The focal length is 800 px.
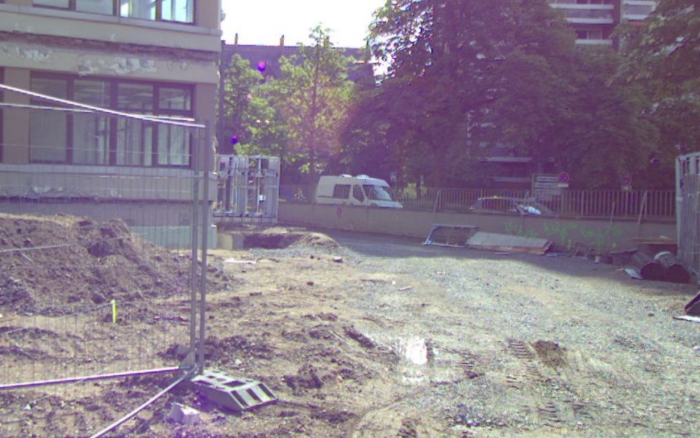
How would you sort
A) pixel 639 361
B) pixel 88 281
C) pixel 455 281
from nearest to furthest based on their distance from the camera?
pixel 639 361
pixel 88 281
pixel 455 281

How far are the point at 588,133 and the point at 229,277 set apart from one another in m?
37.5

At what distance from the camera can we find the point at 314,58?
43.1m

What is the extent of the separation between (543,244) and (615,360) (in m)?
17.0

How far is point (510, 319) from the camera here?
1097 centimetres

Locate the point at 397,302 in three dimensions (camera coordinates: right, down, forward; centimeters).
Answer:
(66, 119, 1218)

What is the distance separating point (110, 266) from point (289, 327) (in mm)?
3844

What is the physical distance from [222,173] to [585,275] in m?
13.7

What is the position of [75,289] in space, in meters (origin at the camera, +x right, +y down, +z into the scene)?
(-3.73, 0.94, 10.48)

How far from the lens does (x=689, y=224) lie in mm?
18095

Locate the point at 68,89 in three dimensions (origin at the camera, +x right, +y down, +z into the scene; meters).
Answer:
(-8.83, -3.97, 24.17)

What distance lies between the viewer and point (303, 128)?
4149cm

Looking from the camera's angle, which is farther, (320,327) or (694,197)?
(694,197)

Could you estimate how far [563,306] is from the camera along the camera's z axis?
41.6 feet

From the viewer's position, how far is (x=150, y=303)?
9.59 meters

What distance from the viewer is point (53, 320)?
8412 millimetres

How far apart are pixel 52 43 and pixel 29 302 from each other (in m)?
14.6

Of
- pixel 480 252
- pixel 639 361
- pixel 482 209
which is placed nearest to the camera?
pixel 639 361

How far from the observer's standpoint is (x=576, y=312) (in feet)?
39.4

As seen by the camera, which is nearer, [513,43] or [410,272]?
[410,272]

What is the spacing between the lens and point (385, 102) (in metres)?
35.9

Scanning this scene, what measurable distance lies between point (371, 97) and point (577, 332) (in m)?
24.7

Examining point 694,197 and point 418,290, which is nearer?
point 418,290
